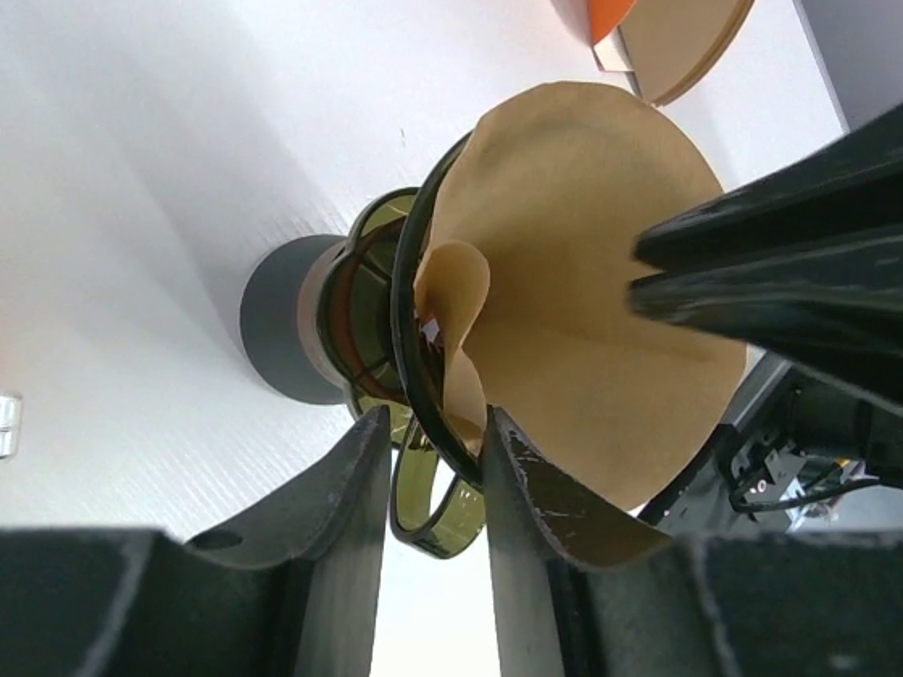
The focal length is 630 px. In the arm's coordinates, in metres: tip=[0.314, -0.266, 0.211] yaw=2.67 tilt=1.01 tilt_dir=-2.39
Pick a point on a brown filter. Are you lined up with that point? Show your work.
Brown filter: pixel (571, 166)
Spot straight below the gripper: (434, 420)
Error right in the picture ≈ 0.042 m
Error up in the picture ≈ 0.067 m
Picture right, in the arm's axes = (cos(yaw), sin(yaw)) = (cos(2.67), sin(2.67)) = (-0.891, 0.454)
Picture up, in the arm's axes = (-sin(yaw), cos(yaw)) = (-0.454, -0.891)
Move = error right × picture right + error up × picture up = 0.042 × (-0.891, 0.454) + 0.067 × (-0.454, -0.891) = (-0.068, -0.041) m
New position = tip + move = (0.314, -0.266) + (-0.068, -0.041) = (0.246, -0.307) m
Distance to move = √((-0.068)² + (-0.041)²) = 0.079 m
Lined up (within 0.02 m)? 0.079 ≥ 0.02, so no
